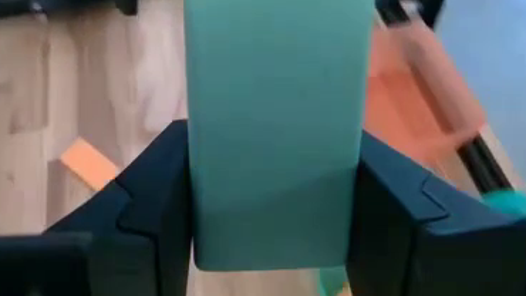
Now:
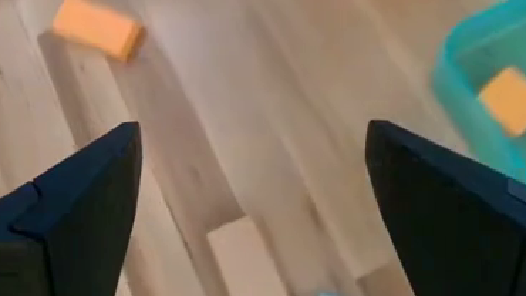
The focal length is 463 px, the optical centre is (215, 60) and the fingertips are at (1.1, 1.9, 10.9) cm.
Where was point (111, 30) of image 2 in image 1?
[100, 173]
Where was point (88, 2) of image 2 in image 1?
[92, 147]
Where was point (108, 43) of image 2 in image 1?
[94, 181]
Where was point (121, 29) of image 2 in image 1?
[107, 174]
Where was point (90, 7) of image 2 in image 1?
[91, 152]
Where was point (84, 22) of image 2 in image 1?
[84, 161]
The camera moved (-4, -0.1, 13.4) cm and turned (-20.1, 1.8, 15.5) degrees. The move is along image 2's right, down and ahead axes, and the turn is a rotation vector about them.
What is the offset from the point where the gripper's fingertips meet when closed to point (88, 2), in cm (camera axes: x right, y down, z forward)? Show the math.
Same point in image 1: (92, 147)
Lens distortion: small, but the shift is too small to rely on once the turn is undone
Depth by eye ≈ 34.8 cm
Right of the camera = (x − centre x) × depth / focal length = (88 − 215) × 34.8 / 463 = -9.5 cm
Down from the camera = (y − centre y) × depth / focal length = (2 − 60) × 34.8 / 463 = -4.4 cm
From the fingertips = (right, down, depth) − fingertips = (-9.5, -4.4, 34.8) − (1.1, 1.9, 10.9) = (-10.6, -6.3, 23.9) cm
Would closing now pinch that exact spot? no
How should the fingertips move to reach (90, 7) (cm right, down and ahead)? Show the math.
Same point in image 1: (91, 152)
Lens distortion: small, but the shift is too small to rely on once the turn is undone
Depth by eye ≈ 34.6 cm
Right of the camera = (x − centre x) × depth / focal length = (90 − 215) × 34.6 / 463 = -9.3 cm
Down from the camera = (y − centre y) × depth / focal length = (7 − 60) × 34.6 / 463 = -4.0 cm
From the fingertips = (right, down, depth) − fingertips = (-9.3, -4.0, 34.6) − (1.1, 1.9, 10.9) = (-10.4, -5.9, 23.7) cm
Would closing now pinch that exact spot? no
